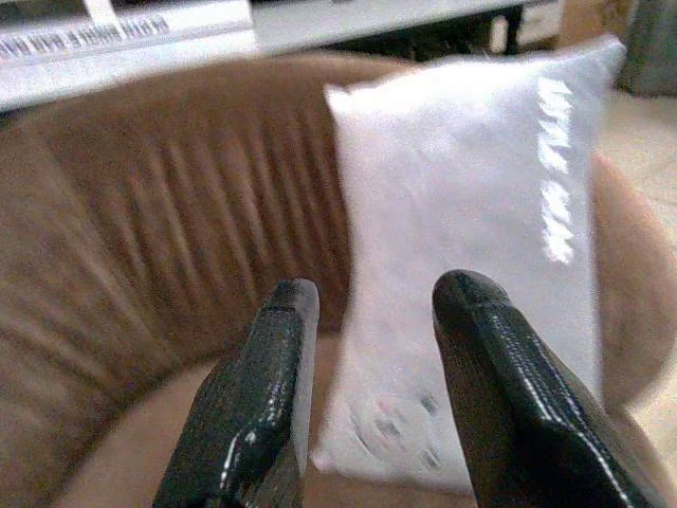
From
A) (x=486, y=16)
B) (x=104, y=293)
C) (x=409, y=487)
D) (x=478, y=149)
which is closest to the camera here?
(x=478, y=149)

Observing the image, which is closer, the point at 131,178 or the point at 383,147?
the point at 383,147

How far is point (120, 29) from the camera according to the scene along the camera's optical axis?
2.823ft

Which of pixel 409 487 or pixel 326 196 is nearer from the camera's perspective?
pixel 409 487

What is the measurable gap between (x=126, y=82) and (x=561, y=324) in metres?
0.572

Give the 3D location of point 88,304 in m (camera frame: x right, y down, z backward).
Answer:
(-0.295, 0.056, -0.502)

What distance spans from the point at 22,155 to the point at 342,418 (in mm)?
454

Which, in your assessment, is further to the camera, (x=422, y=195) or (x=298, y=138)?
(x=298, y=138)

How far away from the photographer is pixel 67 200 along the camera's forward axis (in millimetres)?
493

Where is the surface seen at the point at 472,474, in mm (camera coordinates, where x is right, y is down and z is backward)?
(23, 39, -78)

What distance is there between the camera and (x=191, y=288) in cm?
55.9

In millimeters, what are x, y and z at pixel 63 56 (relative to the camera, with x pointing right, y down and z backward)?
(-530, -379, -823)

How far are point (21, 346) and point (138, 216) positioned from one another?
0.181 meters

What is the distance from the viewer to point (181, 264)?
0.547 m

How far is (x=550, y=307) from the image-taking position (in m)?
0.370

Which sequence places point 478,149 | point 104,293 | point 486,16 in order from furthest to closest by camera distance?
point 486,16
point 104,293
point 478,149

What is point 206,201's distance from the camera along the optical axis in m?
0.543

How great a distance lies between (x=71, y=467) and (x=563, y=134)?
23.98 inches

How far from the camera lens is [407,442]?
15.71 inches

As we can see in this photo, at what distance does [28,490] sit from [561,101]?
0.630 m

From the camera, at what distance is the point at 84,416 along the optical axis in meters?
0.504

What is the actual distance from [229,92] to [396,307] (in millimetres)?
349

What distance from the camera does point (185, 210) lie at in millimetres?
538
